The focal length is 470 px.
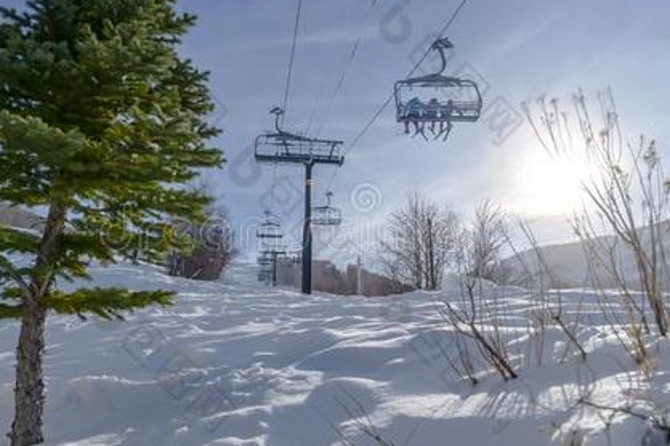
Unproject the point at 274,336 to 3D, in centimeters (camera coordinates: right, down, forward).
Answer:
(-89, 163, 685)

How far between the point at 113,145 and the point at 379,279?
28.7 metres

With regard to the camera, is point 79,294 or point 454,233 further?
point 454,233

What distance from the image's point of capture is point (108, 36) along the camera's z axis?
3.42 meters

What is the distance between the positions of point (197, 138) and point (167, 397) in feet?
9.43

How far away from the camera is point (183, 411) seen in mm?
4316

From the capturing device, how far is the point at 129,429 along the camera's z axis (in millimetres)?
4153

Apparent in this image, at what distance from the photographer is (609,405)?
2.56m

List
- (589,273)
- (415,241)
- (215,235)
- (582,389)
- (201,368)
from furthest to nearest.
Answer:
(215,235) → (415,241) → (201,368) → (589,273) → (582,389)

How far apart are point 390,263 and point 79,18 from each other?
24.5m

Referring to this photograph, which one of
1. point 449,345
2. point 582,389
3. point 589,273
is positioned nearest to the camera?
point 582,389

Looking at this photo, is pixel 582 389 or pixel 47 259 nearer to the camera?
pixel 582 389

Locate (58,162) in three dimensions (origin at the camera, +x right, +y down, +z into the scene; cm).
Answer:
(-195, -42, 315)

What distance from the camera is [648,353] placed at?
3102 millimetres

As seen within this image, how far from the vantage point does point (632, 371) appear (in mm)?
3006

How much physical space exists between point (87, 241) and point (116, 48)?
178cm

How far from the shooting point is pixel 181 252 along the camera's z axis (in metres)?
4.22

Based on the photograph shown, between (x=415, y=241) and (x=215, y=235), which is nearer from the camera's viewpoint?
(x=415, y=241)

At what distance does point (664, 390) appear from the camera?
258 centimetres

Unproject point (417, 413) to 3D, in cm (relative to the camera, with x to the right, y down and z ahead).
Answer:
(53, 125, 322)

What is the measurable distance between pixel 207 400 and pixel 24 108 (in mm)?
3078

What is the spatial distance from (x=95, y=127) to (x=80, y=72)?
0.53 metres

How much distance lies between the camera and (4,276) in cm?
372
